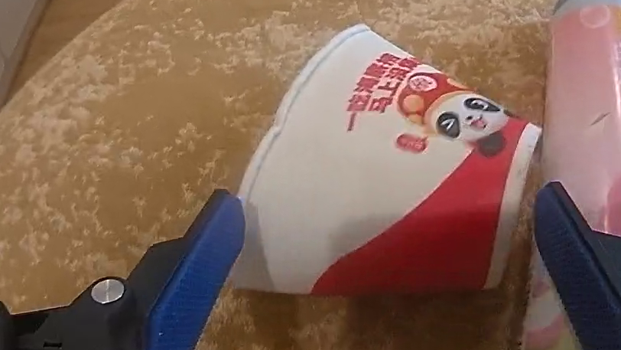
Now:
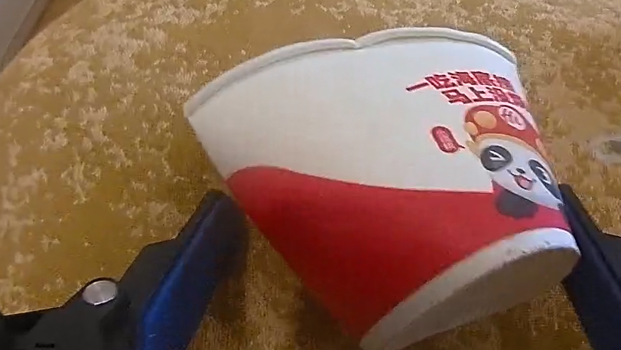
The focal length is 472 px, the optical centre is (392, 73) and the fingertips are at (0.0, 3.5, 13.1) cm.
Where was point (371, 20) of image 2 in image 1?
[257, 69]
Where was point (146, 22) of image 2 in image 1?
[71, 102]
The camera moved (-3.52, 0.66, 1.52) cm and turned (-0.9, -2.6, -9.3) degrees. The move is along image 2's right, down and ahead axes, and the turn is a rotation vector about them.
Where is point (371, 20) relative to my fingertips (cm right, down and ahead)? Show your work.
Same point in image 1: (257, 69)
Lens distortion: small
With the camera's turn undone = (257, 69) rotated by (0.9, 2.6, 9.3) degrees = (283, 42)
Shift in x = 283 - 371 = -88 px
Pixels from centre = 283 - 392 = -109 px
Depth = (focal length * move right - pixels from centre * move ahead) / shift = (472 * (-3.52) - (-109) * 1.52) / (-88) = (-1661.44 - (-165.68)) / (-88) = -1495.76 / (-88) = 17.0 cm
Right of the camera = (x - centre x) * depth / focal length = (371 - 392) * 17.0 / 472 = -0.8 cm
Down from the camera = (y - centre y) * depth / focal length = (20 - 73) * 17.0 / 472 = -1.9 cm
From the fingertips = (right, down, depth) - fingertips = (-0.8, -1.9, 17.0) - (0.0, 3.5, 13.1) = (-0.8, -5.4, 3.9) cm
Is that point where the fingertips would close? no
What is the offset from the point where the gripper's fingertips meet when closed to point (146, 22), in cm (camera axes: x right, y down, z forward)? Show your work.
Same point in image 1: (71, 102)
Lens distortion: too large to triangulate
Depth ≈ 14.6 cm
Right of the camera ≈ -8.5 cm
Down from the camera ≈ -1.7 cm
From the fingertips = (right, down, depth) - fingertips = (-8.5, -1.7, 14.6) - (0.0, 3.5, 13.1) = (-8.5, -5.2, 1.5) cm
Is that point where the fingertips would close? no
